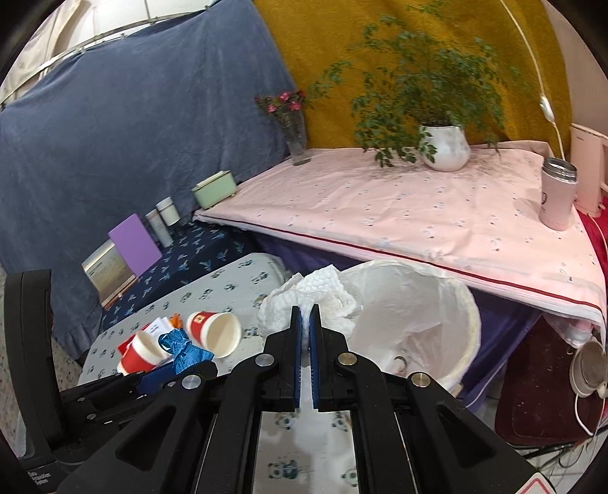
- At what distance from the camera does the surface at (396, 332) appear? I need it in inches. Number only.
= 17.9
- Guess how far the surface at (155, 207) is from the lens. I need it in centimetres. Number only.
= 95.5
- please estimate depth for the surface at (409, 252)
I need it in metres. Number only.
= 0.357
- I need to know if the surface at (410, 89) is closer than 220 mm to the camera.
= no
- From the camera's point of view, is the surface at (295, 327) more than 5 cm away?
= yes
